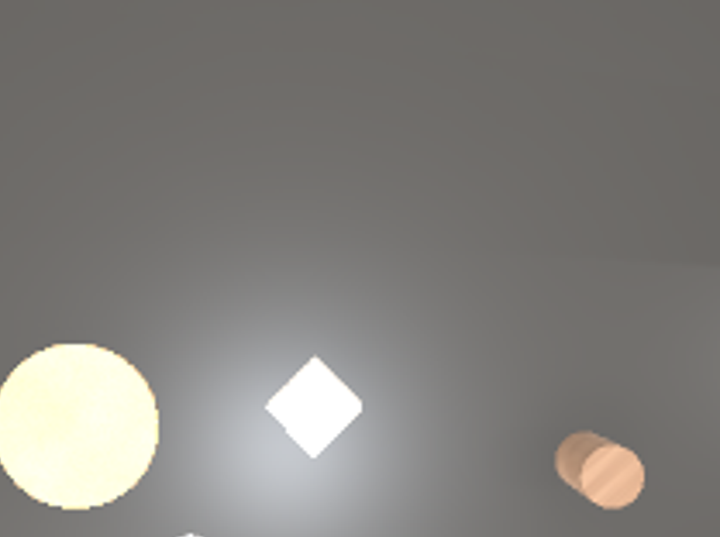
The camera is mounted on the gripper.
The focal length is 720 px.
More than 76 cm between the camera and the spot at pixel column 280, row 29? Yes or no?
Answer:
no
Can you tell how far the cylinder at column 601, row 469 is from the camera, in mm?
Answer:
about 379 mm
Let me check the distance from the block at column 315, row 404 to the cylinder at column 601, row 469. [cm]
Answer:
about 15.6 cm
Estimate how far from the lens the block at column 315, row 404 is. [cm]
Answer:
about 38.1 cm
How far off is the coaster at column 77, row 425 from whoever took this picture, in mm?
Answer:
about 407 mm
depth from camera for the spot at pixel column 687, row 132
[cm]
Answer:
about 43.7 cm
